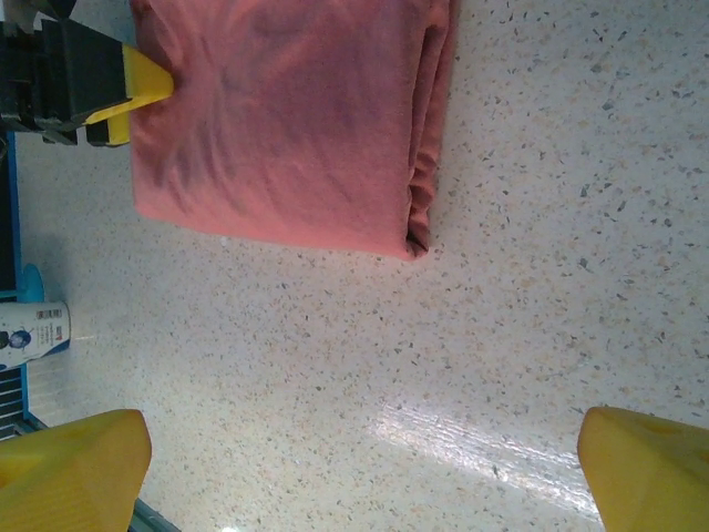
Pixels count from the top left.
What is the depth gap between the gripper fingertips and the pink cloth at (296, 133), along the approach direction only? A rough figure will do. Around 0.17 metres to go.
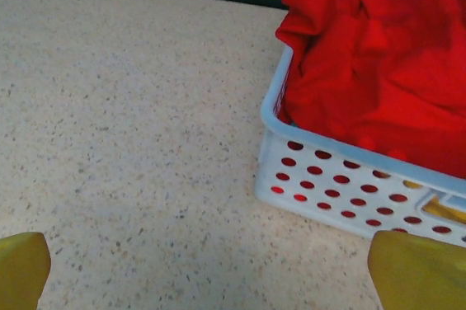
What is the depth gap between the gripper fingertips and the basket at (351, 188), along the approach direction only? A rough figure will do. Around 0.08 metres to go.
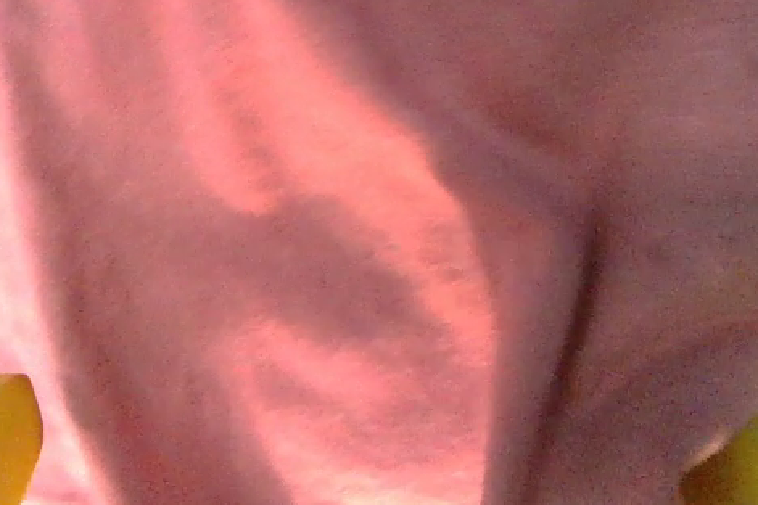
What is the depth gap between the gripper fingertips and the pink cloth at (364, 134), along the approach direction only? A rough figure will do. Around 0.02 metres to go.
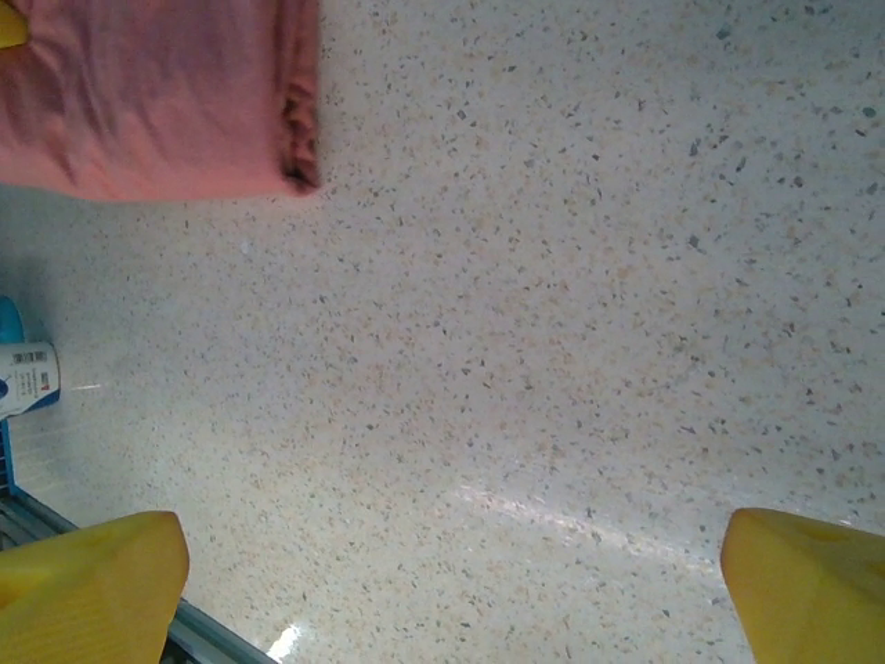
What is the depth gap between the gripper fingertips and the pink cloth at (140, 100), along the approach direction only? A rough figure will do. Around 0.25 metres to go.
